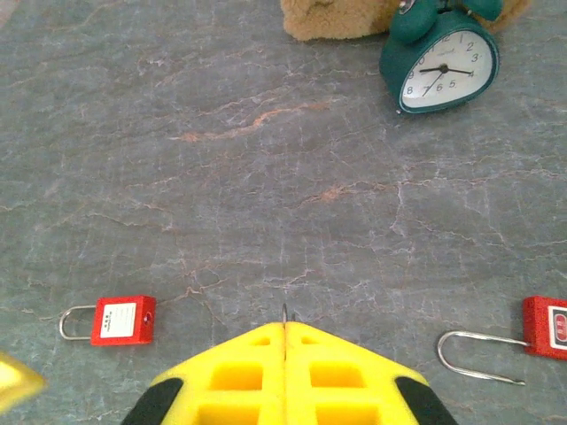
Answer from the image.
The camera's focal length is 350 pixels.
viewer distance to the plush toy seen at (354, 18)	33.7 centimeters
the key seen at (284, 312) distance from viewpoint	27.5 centimeters
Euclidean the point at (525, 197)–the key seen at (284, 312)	21.8 centimeters
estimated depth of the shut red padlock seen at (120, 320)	28.7 centimeters
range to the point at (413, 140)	32.0 centimeters
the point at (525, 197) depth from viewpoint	28.2 centimeters
